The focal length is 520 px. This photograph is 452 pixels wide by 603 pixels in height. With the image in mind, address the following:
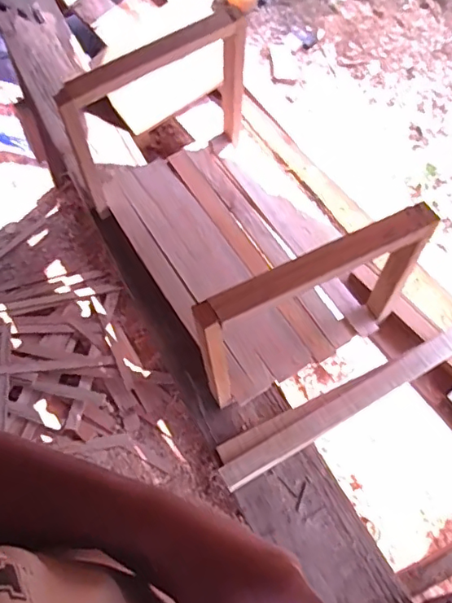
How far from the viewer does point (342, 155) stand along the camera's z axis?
2.521 metres

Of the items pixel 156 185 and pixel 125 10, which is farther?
pixel 125 10

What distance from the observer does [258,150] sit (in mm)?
1115

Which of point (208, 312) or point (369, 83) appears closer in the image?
point (208, 312)

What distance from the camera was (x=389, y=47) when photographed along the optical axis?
2.600 metres

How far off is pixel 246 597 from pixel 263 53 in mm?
2705

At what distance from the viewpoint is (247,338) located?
0.854 metres

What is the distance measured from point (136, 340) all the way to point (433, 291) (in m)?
0.930

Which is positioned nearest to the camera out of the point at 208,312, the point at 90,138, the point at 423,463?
the point at 208,312

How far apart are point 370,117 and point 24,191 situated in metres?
1.627

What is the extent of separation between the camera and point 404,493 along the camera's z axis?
1232 mm

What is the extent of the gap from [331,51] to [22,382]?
6.975 ft

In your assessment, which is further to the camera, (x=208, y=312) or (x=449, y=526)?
(x=449, y=526)

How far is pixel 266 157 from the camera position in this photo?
1.107 metres

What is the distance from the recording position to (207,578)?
366 millimetres

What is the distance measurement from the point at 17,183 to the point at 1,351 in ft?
2.222

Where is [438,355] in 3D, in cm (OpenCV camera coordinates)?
(34.5, 8.8, 85.1)

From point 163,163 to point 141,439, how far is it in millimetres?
807

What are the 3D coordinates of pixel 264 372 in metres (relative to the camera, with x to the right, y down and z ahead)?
(0.063, 0.117, 0.852)

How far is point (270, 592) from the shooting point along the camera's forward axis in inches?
14.02

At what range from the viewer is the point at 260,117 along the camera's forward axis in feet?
3.591

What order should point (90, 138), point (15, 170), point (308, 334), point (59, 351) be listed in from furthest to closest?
point (15, 170) > point (59, 351) > point (90, 138) > point (308, 334)

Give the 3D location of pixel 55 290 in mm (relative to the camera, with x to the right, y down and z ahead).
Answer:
(-551, -37, 1671)
